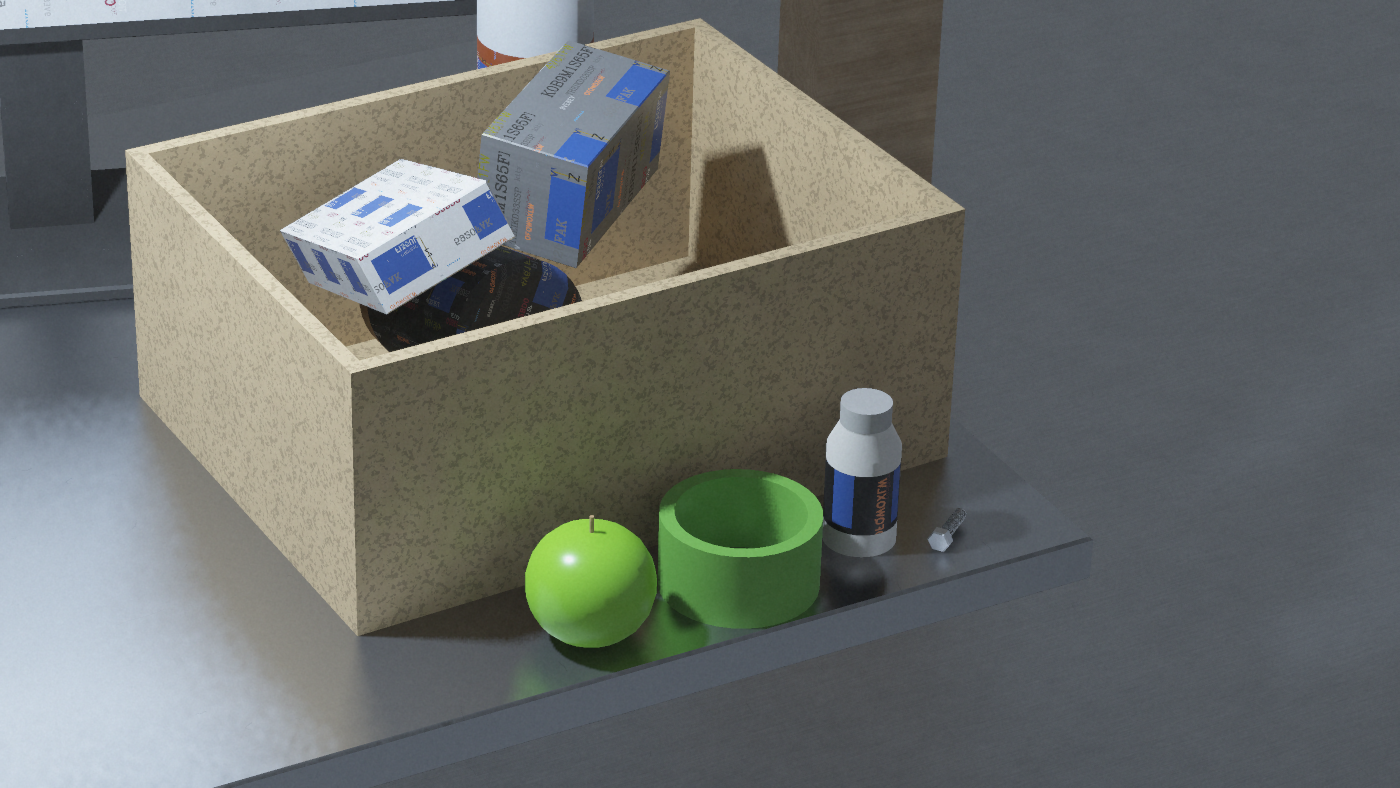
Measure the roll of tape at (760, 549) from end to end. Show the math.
Physical size ≈ 9.2 cm
Edge pixels: (658, 546), (821, 551)
Apparent size = √((821 − 658)² + (551 − 546)²) = 163 px
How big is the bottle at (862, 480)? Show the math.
Physical size ≈ 10.0 cm
Edge pixels: (858, 556), (867, 388)
Apparent size = √((867 − 858)² + (556 − 388)²) = 168 px
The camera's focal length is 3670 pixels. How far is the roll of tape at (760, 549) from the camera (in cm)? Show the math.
Distance from the camera = focal length × physical size ÷ apparent size = 3670 × 9.2 ÷ 163 = 207.1 cm
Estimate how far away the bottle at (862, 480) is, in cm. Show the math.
Distance from the camera = focal length × physical size ÷ apparent size = 3670 × 10.0 ÷ 168 = 218.5 cm
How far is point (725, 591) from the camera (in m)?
2.055
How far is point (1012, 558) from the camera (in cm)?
213.7
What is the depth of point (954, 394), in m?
3.829
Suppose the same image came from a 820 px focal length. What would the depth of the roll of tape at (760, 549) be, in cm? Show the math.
Distance from the camera = focal length × physical size ÷ apparent size = 820 × 9.2 ÷ 163 = 46.3 cm
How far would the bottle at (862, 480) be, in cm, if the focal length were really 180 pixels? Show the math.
Distance from the camera = focal length × physical size ÷ apparent size = 180 × 10.0 ÷ 168 = 10.7 cm
